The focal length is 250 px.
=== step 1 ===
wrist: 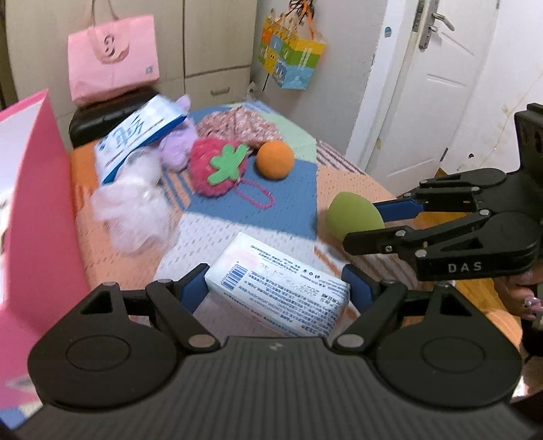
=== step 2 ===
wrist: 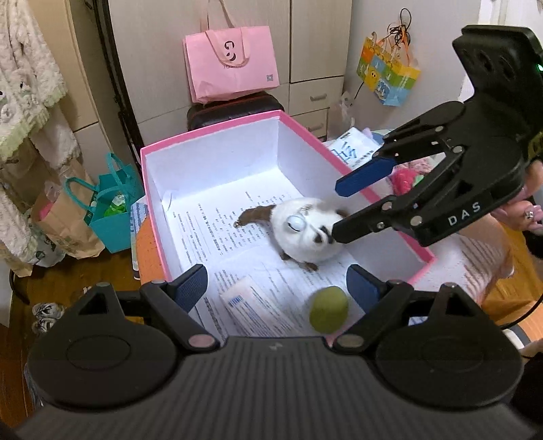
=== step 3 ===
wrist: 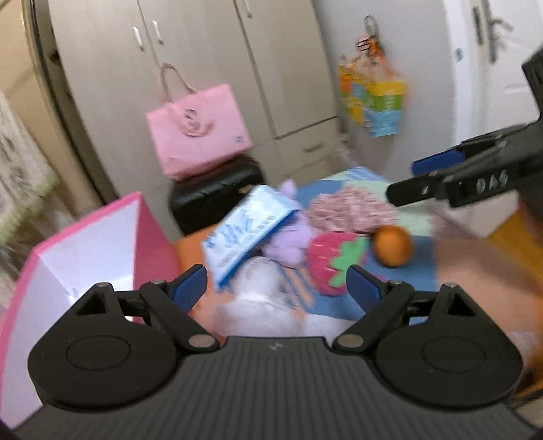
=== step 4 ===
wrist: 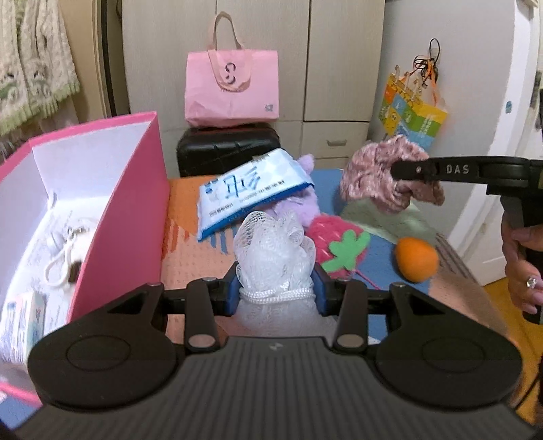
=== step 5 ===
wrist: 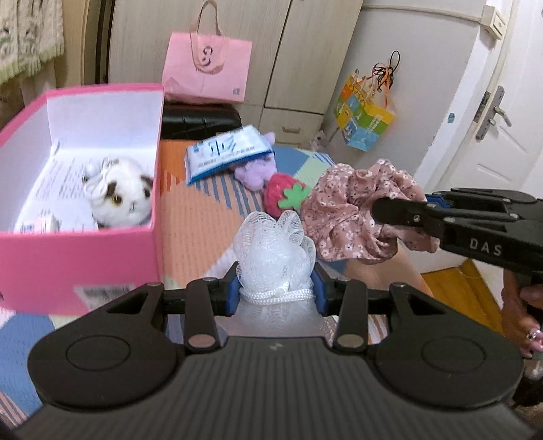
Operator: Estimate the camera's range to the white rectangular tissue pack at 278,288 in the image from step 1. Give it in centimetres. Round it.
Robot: 13 centimeters
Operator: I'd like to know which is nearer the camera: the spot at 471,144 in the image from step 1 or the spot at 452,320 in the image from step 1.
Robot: The spot at 452,320 in the image from step 1
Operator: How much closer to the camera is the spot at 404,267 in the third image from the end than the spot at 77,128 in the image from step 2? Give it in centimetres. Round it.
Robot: 58 centimeters
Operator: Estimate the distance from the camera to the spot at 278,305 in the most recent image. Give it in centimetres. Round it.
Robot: 12 centimeters
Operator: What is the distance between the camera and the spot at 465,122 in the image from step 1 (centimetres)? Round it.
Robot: 112 centimeters
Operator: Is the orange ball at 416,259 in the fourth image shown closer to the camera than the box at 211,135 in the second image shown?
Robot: Yes
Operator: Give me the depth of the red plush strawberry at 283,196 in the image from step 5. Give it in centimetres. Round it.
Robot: 31 centimeters
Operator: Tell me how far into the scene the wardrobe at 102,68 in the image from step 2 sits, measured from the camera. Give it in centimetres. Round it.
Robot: 80 centimeters
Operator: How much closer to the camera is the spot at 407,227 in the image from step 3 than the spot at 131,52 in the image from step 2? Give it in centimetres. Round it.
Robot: 38 centimeters
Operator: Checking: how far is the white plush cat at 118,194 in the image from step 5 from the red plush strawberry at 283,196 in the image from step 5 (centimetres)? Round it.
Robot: 19 centimeters
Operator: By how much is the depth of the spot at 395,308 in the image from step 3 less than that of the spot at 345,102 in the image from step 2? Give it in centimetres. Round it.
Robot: 114 centimeters
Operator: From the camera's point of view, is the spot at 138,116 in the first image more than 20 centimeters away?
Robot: Yes
